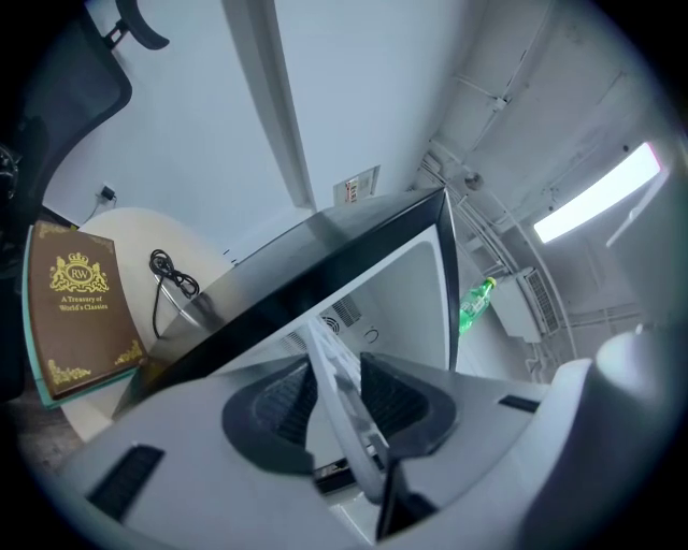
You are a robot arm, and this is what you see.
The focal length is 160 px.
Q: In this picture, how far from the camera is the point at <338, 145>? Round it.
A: 3 ft
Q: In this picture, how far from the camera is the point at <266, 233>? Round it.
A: 5 ft
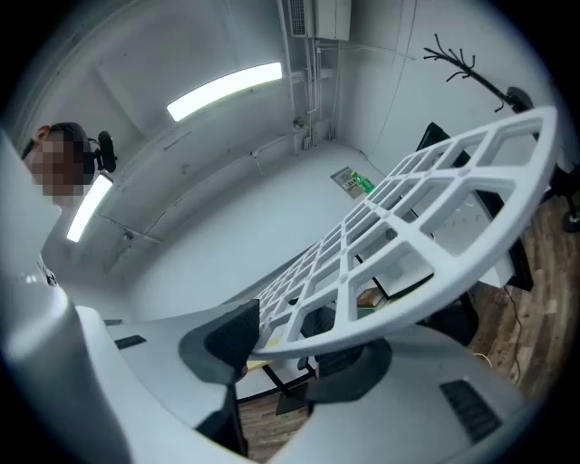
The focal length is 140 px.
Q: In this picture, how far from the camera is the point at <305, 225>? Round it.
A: 6 ft
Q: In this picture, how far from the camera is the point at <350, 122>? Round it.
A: 6 ft
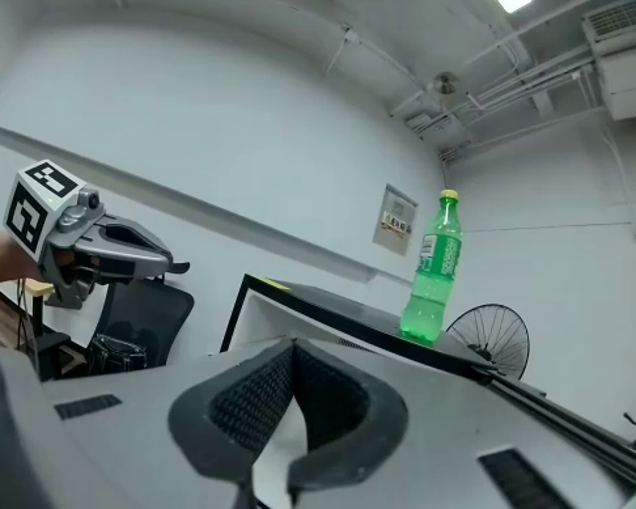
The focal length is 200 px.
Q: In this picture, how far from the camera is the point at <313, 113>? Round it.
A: 4 ft
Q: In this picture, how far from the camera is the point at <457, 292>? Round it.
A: 5 ft
